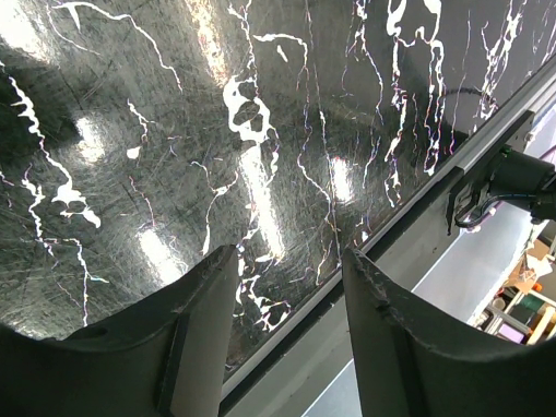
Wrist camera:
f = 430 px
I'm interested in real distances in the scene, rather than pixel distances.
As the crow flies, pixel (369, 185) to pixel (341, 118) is 8.3 cm.
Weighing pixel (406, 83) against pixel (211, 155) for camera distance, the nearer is pixel (211, 155).
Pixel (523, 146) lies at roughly 57.4 cm from the camera.
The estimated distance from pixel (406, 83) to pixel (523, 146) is 35.9 cm.
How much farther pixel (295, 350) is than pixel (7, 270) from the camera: 20.2 cm.
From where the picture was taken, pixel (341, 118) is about 27.5 cm away.
